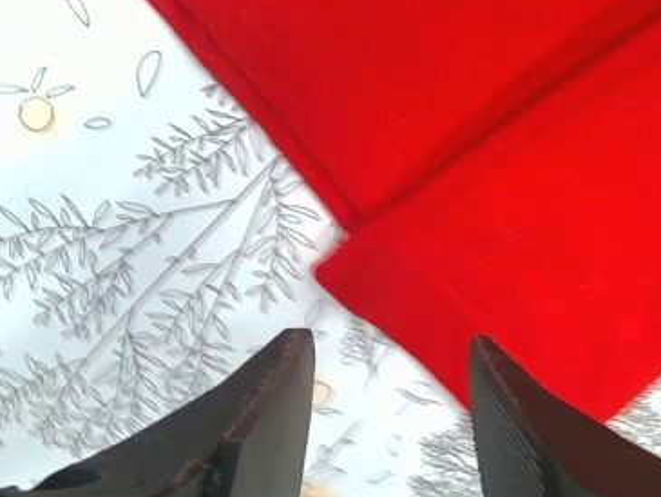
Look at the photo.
**What's the distance from my viewpoint to pixel [524, 124]? Measure in m.**
0.180 m

**Pixel [421, 193] — depth? Measure in m.**
0.186 m

**What's the 3D distance pixel [524, 124] to pixel [220, 336]? Measure in m.**
0.100 m

**Which has the larger distance to the camera, pixel [201, 496] or pixel [71, 15]?**
pixel [71, 15]

**Please tell me the depth of pixel [549, 445] as seen from the camera. Measure in m.**
0.084 m

**Checking: how far is pixel [482, 303] from my camera right now? Measure in m.**
0.198 m

**Checking: how far is pixel [220, 336] from my camera right now? Measure in m.**
0.200 m

**So how far is pixel [71, 15] from pixel [421, 193]? Measure in m.**
0.094 m

